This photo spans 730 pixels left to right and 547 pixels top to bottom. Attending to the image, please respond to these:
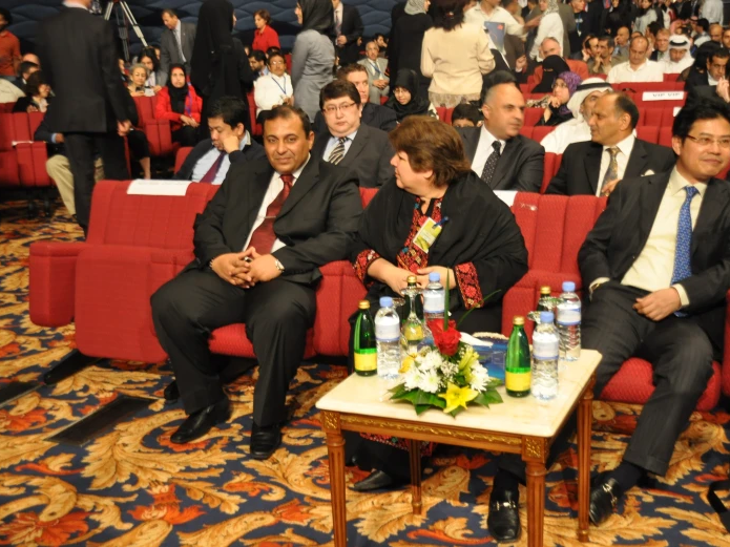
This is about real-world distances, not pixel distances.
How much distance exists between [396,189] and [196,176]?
1949 millimetres

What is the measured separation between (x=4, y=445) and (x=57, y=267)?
0.83 meters

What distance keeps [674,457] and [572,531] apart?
2.17 ft

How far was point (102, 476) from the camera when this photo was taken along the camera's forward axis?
2.98 meters

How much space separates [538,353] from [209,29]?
18.5 ft

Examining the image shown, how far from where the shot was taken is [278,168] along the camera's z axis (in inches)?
140

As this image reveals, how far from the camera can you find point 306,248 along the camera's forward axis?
333cm

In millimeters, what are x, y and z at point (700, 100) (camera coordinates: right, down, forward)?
(1210, -626, 2993)

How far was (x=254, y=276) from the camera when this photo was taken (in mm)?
3330

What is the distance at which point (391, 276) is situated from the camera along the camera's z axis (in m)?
2.98

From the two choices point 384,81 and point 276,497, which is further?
point 384,81

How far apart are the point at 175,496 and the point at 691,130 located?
2199 mm

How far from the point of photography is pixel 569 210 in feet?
10.7

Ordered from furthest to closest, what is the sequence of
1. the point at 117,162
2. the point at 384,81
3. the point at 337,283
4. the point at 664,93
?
1. the point at 384,81
2. the point at 664,93
3. the point at 117,162
4. the point at 337,283

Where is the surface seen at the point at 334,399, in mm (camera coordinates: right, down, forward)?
(-79, 326, 2158)

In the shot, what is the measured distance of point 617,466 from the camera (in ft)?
8.93

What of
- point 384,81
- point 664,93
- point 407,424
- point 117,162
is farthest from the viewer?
point 384,81

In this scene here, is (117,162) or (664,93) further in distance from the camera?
(664,93)

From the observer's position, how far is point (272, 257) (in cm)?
332

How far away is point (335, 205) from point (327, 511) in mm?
1338

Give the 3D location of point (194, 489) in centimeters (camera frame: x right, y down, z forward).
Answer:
(-58, 73, 284)

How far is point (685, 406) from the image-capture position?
2.59 m
